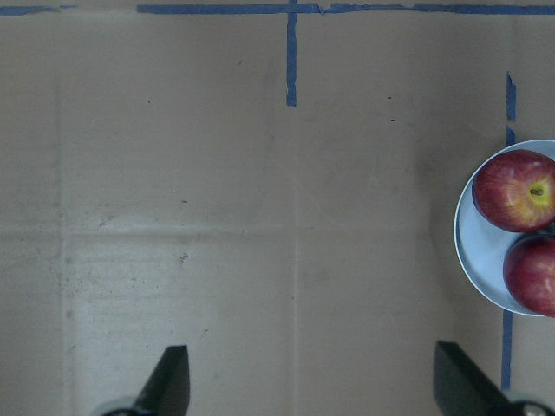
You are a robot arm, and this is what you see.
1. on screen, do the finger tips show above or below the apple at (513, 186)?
Below
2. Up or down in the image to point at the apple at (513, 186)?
Up
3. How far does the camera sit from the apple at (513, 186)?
35.9 centimeters
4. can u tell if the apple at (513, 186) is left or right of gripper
Right
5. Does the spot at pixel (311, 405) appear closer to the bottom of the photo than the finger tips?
Yes
